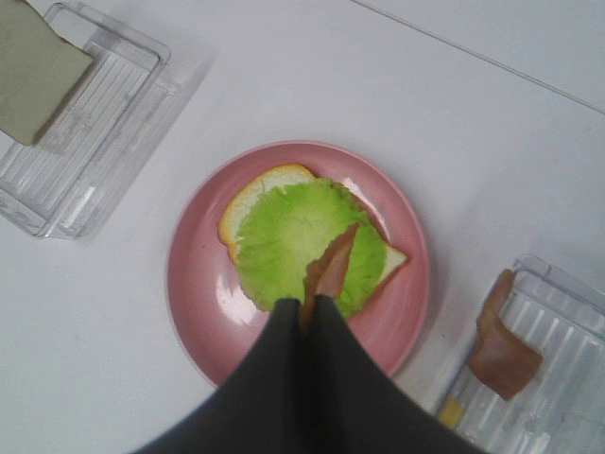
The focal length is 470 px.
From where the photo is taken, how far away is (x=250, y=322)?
0.380 metres

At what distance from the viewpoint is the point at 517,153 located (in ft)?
1.262

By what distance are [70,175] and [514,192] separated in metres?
0.390

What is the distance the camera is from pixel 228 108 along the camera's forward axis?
43.6 centimetres

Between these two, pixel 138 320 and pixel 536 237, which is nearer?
pixel 536 237

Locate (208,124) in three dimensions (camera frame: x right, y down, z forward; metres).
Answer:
(-0.087, -0.078, 0.435)

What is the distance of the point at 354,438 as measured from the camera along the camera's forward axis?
6.2cm

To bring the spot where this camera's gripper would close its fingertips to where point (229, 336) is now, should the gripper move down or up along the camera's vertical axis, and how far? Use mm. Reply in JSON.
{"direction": "down", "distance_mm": 70}

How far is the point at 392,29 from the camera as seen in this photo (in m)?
0.429

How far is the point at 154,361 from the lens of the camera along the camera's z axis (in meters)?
0.390

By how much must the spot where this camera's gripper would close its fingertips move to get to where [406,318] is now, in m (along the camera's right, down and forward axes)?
(0.077, 0.049, 0.231)

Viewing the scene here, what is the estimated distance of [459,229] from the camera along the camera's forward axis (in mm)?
377

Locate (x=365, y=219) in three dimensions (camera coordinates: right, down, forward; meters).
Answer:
(0.048, 0.008, 0.362)

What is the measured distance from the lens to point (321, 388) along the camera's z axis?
0.281 feet

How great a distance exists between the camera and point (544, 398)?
33.9cm

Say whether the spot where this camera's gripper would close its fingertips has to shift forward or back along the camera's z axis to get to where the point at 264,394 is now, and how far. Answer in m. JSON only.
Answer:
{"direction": "back", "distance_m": 0.046}

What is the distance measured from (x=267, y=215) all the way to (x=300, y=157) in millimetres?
58

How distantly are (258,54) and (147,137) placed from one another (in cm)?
12.9

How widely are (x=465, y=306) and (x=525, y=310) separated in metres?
0.042

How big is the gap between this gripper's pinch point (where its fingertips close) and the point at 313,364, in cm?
2.3

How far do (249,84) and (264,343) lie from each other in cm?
37.7

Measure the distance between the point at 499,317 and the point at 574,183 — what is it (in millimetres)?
121

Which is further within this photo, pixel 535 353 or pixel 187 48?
pixel 187 48

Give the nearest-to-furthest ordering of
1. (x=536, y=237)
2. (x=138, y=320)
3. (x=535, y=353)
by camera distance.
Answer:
(x=535, y=353) → (x=536, y=237) → (x=138, y=320)

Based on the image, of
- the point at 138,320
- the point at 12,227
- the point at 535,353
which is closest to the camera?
the point at 535,353

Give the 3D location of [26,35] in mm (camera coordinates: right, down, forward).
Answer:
(-233, -147, 403)

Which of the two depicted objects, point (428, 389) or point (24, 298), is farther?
point (24, 298)
